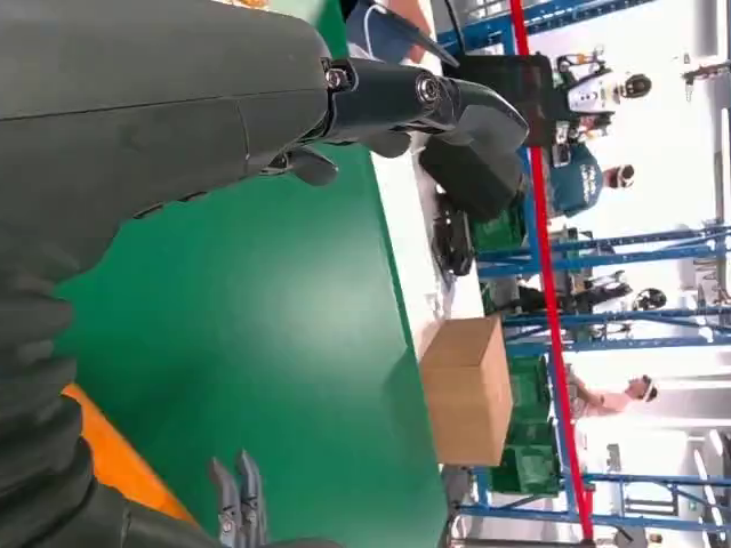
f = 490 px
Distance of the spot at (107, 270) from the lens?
37.9 centimeters

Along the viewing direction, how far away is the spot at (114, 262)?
38.5 centimeters

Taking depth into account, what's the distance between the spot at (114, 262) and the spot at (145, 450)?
14.8 centimeters

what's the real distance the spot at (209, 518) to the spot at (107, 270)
23.8 centimeters

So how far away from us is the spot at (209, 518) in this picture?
44.6 centimeters

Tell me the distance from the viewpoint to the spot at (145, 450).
39.3 centimeters

